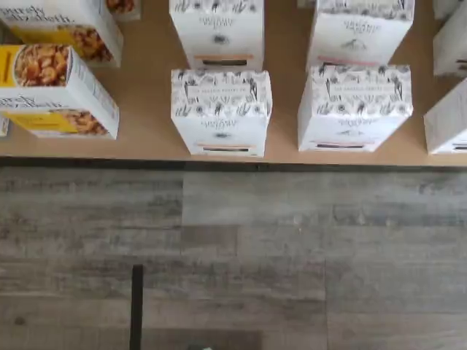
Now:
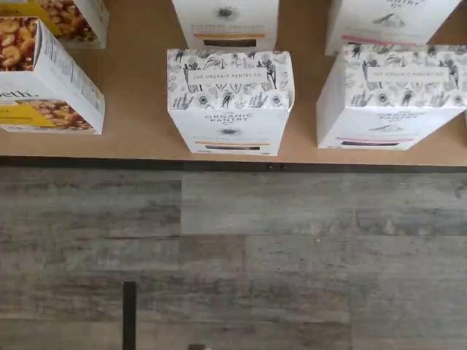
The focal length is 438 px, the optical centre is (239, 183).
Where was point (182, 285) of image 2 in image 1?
[183, 268]
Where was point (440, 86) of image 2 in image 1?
[387, 98]
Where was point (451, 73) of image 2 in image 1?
[396, 87]
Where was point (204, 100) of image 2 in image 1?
[200, 109]
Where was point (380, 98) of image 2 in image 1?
[339, 108]
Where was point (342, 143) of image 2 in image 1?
[317, 145]
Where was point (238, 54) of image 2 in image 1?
[227, 73]
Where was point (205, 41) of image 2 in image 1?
[204, 61]
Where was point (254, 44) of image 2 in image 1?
[245, 63]
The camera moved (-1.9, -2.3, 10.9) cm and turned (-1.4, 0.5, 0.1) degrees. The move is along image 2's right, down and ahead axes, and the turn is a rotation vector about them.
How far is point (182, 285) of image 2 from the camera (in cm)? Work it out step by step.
Match in image 1: (183, 268)
Lens distortion: small
Without the rotation = (183, 268) rotated by (1.4, -0.5, -0.1) degrees = (180, 257)
Disparity in y = 257 − 285 = -28 px
Pixels from centre = 257 − 183 = 74 px
Depth = (focal length × move down − pixels from centre × move ahead) / disparity = (438 × (-2.3) − 74 × 10.9) / (-28) = (-1007.4 − 806.6) / (-28) = -1814 / (-28) = 64.8 cm
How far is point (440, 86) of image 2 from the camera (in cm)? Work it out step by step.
Match in image 1: (387, 98)
Lens distortion: small
Without the rotation = (387, 98) rotated by (1.4, -0.5, -0.1) degrees = (383, 87)
Disparity in x = 383 − 440 = -57 px
Pixels from centre = 383 − 239 = 144 px
Depth = (focal length × move right − pixels from centre × move ahead) / disparity = (438 × (-1.9) − 144 × 10.9) / (-57) = (-832.2 − 1569.6) / (-57) = -2401.8 / (-57) = 42.1 cm
